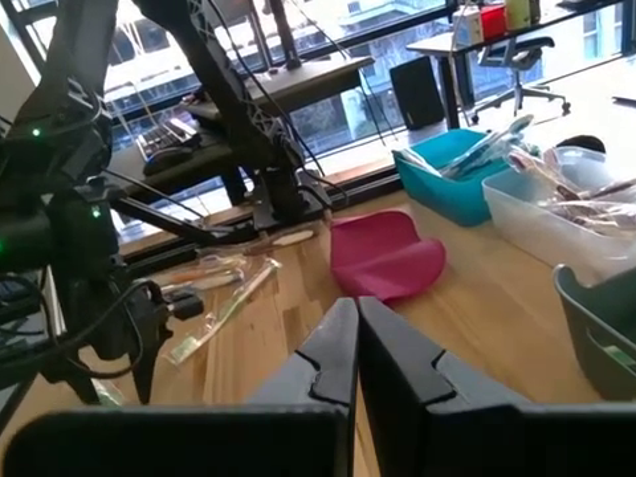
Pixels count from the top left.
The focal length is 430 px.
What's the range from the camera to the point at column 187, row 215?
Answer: about 86.1 cm
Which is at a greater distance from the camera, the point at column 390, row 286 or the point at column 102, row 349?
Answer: the point at column 390, row 286
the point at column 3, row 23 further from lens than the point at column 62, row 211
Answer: yes
